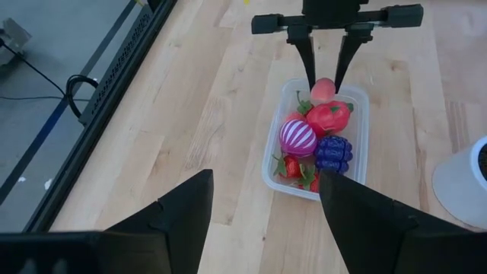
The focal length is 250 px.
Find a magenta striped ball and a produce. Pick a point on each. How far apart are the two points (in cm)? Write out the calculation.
Magenta striped ball: pixel (298, 140), depth ≈ 32.3 cm
Produce: pixel (329, 116), depth ≈ 33.8 cm
Gap across the image ≈ 5.6 cm
Depth gap = 33.8 - 32.3 = 1.5 cm
Distance = √(gap across the image² + depth gap²) = √(5.6² + 1.5²) = 5.8 cm
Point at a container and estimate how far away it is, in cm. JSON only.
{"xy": [352, 95], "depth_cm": 35.2}
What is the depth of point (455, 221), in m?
0.30
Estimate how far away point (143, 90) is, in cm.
45.2
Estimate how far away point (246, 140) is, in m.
0.39
